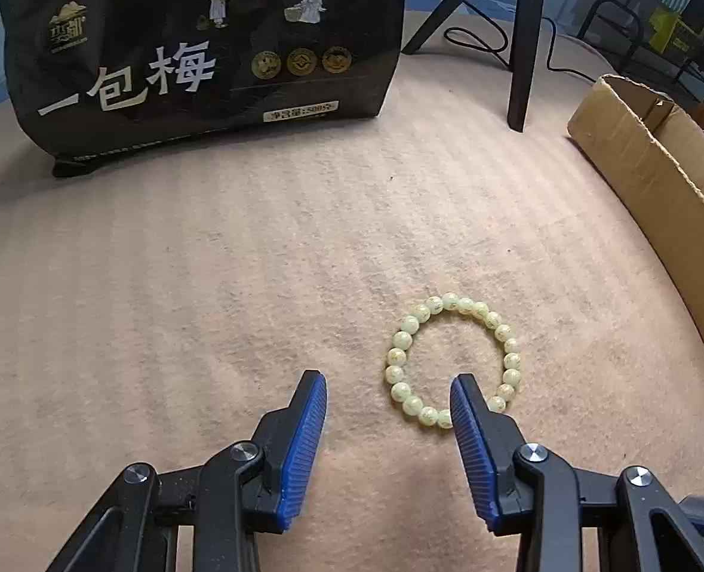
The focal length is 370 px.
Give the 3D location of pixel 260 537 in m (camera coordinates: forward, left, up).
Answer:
(0.107, 0.035, -0.090)

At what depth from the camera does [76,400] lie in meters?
0.12

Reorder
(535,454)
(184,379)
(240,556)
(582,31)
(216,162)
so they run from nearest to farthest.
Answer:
(240,556)
(535,454)
(184,379)
(216,162)
(582,31)

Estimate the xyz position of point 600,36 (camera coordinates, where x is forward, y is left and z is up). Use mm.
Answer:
(1516, -1521, 1603)

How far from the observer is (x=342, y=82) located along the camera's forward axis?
195 mm

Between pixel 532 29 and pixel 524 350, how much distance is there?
241 mm

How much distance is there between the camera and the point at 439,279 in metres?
0.17

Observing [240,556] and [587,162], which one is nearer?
[240,556]

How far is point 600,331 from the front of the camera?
0.540 feet

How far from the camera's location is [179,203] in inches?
6.96

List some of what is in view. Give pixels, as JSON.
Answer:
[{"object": "pale bead bracelet", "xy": [451, 360]}]

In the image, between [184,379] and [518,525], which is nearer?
[518,525]

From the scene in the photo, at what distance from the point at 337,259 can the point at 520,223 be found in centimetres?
11.0

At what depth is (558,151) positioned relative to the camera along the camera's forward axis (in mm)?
243

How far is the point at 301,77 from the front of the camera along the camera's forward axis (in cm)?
18.5

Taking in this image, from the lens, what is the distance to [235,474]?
0.07m

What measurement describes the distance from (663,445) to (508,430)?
0.15 m

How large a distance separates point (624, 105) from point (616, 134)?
0.02 m
